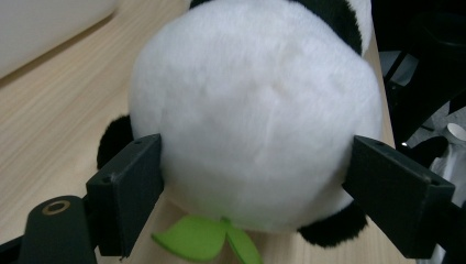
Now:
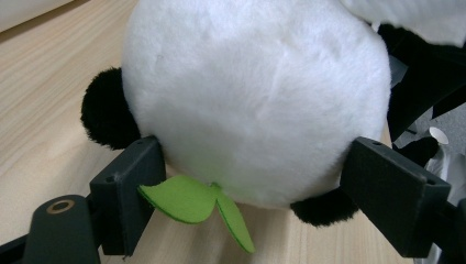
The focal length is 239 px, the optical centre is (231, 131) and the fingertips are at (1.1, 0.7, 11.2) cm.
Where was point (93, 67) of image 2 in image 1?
[111, 87]
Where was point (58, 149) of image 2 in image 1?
[84, 163]
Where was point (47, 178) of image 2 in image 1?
[76, 190]
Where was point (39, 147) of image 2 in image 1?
[68, 162]
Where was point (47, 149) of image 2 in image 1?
[75, 164]
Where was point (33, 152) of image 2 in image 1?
[63, 166]
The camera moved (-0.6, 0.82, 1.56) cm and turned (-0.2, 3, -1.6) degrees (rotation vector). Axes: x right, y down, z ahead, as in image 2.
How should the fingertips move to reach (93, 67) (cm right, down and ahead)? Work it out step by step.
Same point in image 1: (111, 87)
Lens distortion: small
With the camera's turn undone = (111, 87) rotated by (0.2, -3, 1.6) degrees = (96, 81)
Parallax in y = 81 - 67 = 14 px
Pixels from centre = 81 - 131 = -50 px
Depth = (focal length · move down - pixels from centre · move ahead) / parallax = (239 · 0.82 - (-50) · 1.56) / 14 = (195.98 - (-78)) / 14 = 273.98 / 14 = 19.6 cm
Right of the camera = (x - centre x) · depth / focal length = (93 - 231) · 19.6 / 239 = -11.3 cm
Down from the camera = (y - centre y) · depth / focal length = (67 - 131) · 19.6 / 239 = -5.2 cm
From the fingertips = (right, down, depth) - fingertips = (-11.3, -5.2, 19.6) - (1.1, 0.7, 11.2) = (-12.4, -5.9, 8.4) cm
Would the fingertips close on that exact spot? no
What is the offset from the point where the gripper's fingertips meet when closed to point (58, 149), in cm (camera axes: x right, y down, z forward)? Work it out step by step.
Same point in image 1: (84, 163)
Lens distortion: small
With the camera's turn undone = (84, 163) rotated by (0.2, -3, 1.6) degrees = (65, 159)
Parallax in y = 159 - 149 = 10 px
Pixels from centre = 159 - 131 = 28 px
Depth = (focal length · move down - pixels from centre · move ahead) / parallax = (239 · 0.82 - 28 · 1.56) / 10 = (195.98 - 43.68) / 10 = 152.3 / 10 = 15.2 cm
Right of the camera ≈ -11.2 cm
Down from the camera ≈ 1.1 cm
From the fingertips = (right, down, depth) - fingertips = (-11.2, 1.1, 15.2) - (1.1, 0.7, 11.2) = (-12.3, 0.4, 4.0) cm
Would the fingertips close on that exact spot? no
